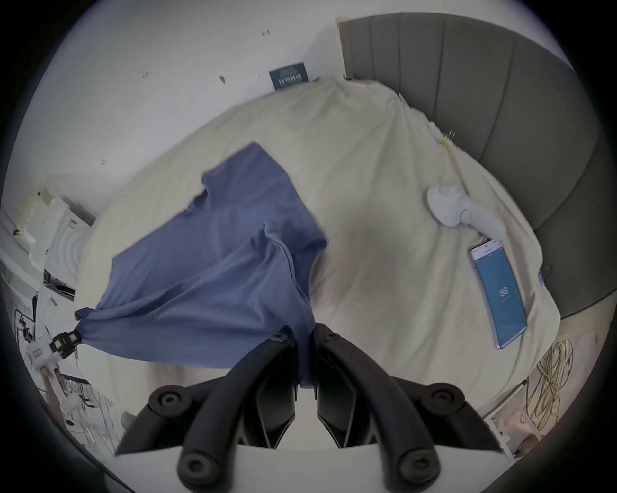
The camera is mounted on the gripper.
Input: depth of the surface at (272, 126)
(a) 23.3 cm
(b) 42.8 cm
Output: (b) 42.8 cm
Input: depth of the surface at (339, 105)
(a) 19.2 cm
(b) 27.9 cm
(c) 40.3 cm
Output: (c) 40.3 cm
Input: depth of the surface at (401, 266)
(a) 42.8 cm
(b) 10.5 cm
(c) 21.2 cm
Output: (c) 21.2 cm
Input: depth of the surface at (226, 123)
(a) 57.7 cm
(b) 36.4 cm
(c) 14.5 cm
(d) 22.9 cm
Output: (a) 57.7 cm
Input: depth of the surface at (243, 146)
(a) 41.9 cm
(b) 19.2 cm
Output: (a) 41.9 cm
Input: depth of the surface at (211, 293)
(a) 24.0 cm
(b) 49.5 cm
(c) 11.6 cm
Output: (a) 24.0 cm
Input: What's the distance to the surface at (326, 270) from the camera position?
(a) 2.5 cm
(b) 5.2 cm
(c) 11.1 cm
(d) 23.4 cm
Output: (d) 23.4 cm
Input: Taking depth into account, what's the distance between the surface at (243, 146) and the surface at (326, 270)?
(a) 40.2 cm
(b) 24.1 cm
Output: (a) 40.2 cm
